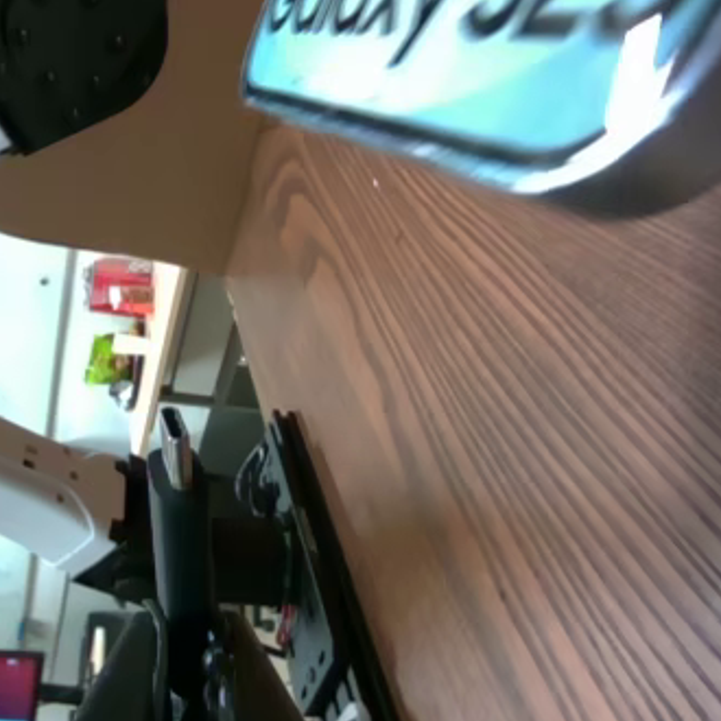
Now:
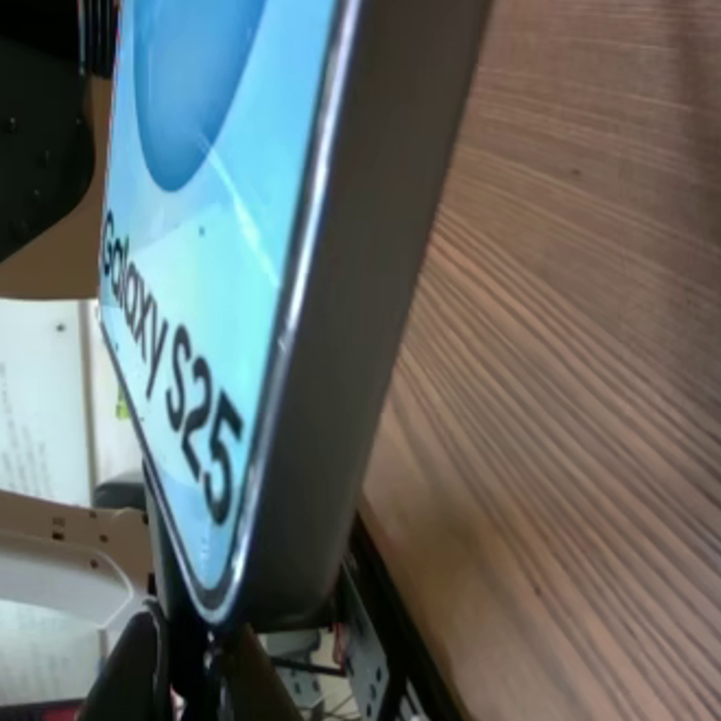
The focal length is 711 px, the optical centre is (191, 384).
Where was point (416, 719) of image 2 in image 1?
[352, 706]
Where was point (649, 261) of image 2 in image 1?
[688, 281]
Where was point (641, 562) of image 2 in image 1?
[618, 576]
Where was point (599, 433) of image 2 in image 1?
[599, 446]
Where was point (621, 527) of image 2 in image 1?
[604, 540]
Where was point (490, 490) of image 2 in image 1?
[472, 491]
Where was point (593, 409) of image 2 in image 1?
[597, 422]
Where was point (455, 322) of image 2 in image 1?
[467, 322]
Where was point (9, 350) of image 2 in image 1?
out of view
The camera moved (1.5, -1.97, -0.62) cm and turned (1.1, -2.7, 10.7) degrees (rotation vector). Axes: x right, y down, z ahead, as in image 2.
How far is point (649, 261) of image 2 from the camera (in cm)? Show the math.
In image 1: (688, 281)
Lens distortion: small
With the camera's turn undone = (688, 281) rotated by (-1.1, 2.7, -10.7) degrees = (710, 195)
Parallax in y = 195 - 261 = -66 px
Pixels from centre = 195 - 384 = -189 px
Depth = (focal length * move down - pixels from centre * move ahead) / parallax = (711 * (-1.97) - (-189) * (-0.62)) / (-66) = (-1400.67 - 117.18) / (-66) = -1517.85 / (-66) = 23.0 cm
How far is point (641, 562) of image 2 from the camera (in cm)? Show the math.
In image 1: (618, 576)
Lens distortion: small
With the camera's turn undone = (618, 576) rotated by (-1.1, 2.7, -10.7) degrees = (698, 508)
Parallax in x = 698 - 641 = 57 px
Pixels from centre = 698 - 191 = 507 px
Depth = (focal length * move right - pixels from centre * move ahead) / parallax = (711 * 1.5 - 507 * (-0.62)) / 57 = (1066.5 - (-314.34)) / 57 = 1380.84 / 57 = 24.2 cm
